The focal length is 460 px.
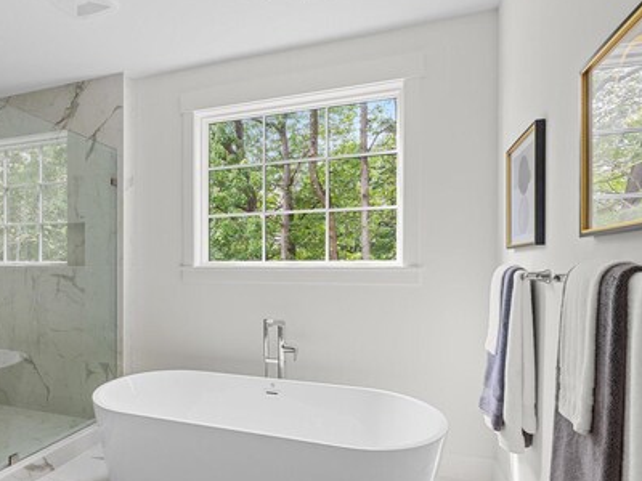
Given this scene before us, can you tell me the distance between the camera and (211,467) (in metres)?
1.82

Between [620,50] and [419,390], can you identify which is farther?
[419,390]

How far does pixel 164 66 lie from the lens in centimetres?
308

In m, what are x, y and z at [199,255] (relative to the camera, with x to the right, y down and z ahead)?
(-0.85, 0.11, 3.09)

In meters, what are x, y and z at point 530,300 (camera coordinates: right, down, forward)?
(0.74, 0.22, 1.81)

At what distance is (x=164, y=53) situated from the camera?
2898 millimetres

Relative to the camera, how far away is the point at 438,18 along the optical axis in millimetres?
2759

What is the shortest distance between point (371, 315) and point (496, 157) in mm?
1082

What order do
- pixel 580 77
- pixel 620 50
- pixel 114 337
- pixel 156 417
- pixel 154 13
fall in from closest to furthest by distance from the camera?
pixel 620 50 → pixel 580 77 → pixel 156 417 → pixel 154 13 → pixel 114 337

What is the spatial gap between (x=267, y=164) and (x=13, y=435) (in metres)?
2.27

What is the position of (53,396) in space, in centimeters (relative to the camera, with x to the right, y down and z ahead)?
(-170, 100, 266)

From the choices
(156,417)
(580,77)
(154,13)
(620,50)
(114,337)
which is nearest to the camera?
(620,50)

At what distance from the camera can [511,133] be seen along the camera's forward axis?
7.83ft

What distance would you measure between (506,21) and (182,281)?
7.70ft

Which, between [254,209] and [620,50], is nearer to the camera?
[620,50]

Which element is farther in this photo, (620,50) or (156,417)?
(156,417)

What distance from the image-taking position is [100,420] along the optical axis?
6.46 feet

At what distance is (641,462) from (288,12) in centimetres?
243

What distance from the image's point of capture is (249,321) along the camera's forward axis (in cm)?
293

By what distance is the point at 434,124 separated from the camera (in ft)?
9.09

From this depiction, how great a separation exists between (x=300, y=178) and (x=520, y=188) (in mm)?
1376

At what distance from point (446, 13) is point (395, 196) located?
39.6 inches

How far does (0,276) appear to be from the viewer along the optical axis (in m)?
2.34
